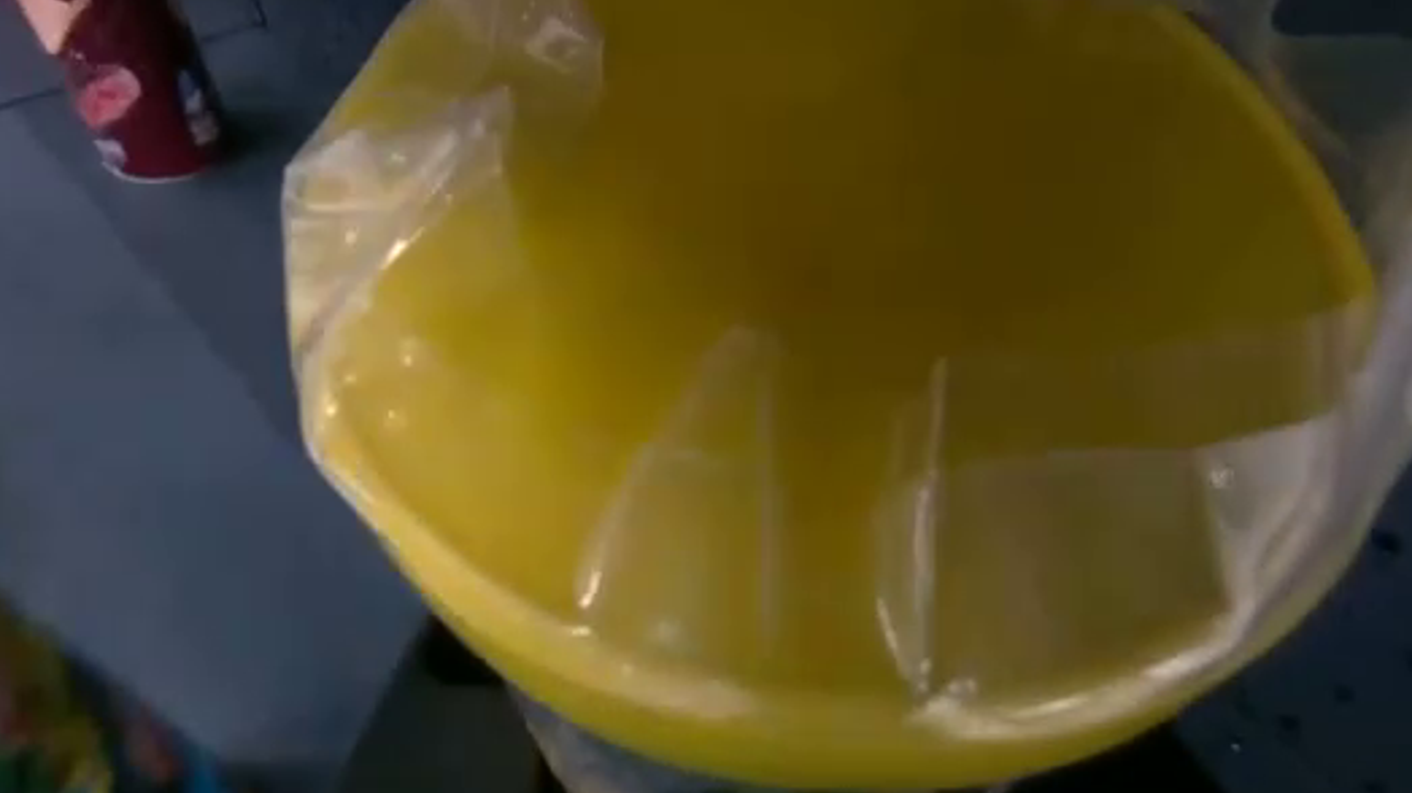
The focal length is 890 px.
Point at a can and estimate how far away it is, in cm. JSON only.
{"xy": [109, 25], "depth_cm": 38.4}
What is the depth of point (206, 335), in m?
0.40
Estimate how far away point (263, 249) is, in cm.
43.0
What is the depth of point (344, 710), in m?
0.30
